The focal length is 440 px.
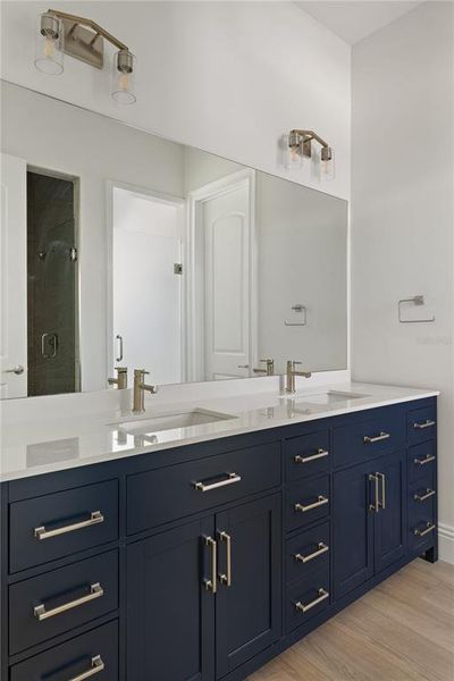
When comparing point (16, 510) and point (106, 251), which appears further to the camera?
point (106, 251)

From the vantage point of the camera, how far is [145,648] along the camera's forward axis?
1149mm

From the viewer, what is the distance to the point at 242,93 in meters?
2.14

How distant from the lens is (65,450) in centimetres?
111

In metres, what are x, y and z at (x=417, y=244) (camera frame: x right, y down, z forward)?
(1.05, -0.53, 2.44)

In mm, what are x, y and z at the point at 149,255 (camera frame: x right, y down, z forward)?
(-319, -347, 1804)

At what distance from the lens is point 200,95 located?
1.95m

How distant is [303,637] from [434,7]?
10.1 feet

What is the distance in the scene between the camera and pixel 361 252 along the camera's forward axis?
2.72 metres

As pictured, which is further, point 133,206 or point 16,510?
point 133,206

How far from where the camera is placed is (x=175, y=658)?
1.21 m

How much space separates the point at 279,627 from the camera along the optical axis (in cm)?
149

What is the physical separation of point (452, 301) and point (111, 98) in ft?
6.14

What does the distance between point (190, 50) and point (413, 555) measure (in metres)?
2.55

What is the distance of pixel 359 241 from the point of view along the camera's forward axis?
2740 mm

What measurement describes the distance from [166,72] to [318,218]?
1164 millimetres

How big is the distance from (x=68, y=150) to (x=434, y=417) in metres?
2.11

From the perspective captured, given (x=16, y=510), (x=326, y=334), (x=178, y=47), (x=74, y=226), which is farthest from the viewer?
(x=326, y=334)

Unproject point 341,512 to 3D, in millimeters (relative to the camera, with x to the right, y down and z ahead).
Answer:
(455, 685, 1753)

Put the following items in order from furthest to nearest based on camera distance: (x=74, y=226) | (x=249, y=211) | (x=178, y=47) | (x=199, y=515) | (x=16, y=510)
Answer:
(x=249, y=211) > (x=178, y=47) > (x=74, y=226) > (x=199, y=515) > (x=16, y=510)

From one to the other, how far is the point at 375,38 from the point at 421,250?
4.42ft

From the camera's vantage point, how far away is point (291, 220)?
242cm

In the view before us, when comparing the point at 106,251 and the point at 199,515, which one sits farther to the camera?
the point at 106,251
